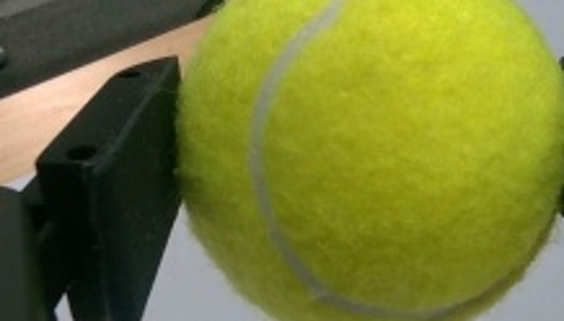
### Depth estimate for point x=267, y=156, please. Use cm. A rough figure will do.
The distance from the camera to point x=267, y=156 is 9 cm.

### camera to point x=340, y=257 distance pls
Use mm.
In this image, the depth of point x=340, y=257 is roughly 88 mm.

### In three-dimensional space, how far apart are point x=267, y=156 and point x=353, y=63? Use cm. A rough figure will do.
The actual distance between point x=267, y=156 and point x=353, y=63 is close to 2 cm.

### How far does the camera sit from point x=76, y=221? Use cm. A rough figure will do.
Along the camera's viewing axis, point x=76, y=221 is 8 cm out.

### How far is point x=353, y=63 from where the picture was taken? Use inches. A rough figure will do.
The range from the camera to point x=353, y=63 is 3 in.

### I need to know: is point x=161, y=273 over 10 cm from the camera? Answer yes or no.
Yes

